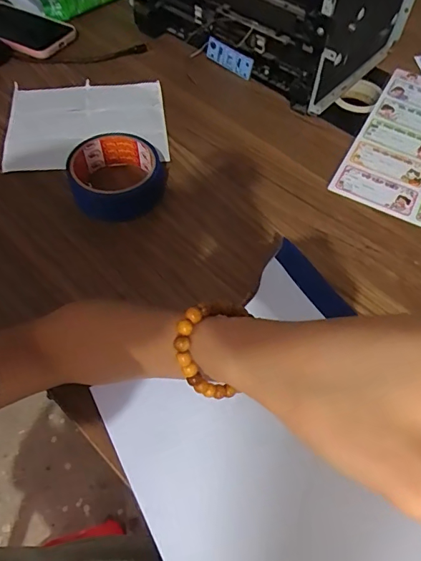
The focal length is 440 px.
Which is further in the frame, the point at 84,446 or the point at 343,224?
the point at 84,446

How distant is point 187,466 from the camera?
31.3cm

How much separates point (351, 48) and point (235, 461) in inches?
18.42

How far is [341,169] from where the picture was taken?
0.48 m

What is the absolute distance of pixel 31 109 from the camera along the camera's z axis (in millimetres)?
514

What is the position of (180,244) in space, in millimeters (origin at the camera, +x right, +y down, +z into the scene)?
(-28, -34, 417)

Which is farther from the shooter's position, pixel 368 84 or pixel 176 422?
pixel 368 84

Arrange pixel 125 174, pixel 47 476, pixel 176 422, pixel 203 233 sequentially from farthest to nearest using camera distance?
pixel 47 476 > pixel 125 174 > pixel 203 233 > pixel 176 422

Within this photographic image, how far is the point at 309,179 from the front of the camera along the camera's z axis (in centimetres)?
46.2

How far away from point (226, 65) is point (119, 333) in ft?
1.52

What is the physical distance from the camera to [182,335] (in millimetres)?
176

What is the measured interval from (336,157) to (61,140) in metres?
0.31

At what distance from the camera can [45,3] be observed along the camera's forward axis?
58.7 cm

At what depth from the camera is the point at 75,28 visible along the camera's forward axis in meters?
0.60

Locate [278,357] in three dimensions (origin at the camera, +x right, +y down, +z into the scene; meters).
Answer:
(0.022, 0.025, 0.141)

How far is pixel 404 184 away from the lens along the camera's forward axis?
0.47 metres

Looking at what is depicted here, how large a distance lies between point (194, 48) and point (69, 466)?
34.85 inches

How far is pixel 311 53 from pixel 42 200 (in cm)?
33.4

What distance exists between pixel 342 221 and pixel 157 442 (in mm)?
276

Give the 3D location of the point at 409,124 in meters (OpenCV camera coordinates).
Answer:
(0.242, -0.189, 0.531)

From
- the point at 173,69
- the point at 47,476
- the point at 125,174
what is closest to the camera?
the point at 125,174

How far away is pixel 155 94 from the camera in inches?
21.09
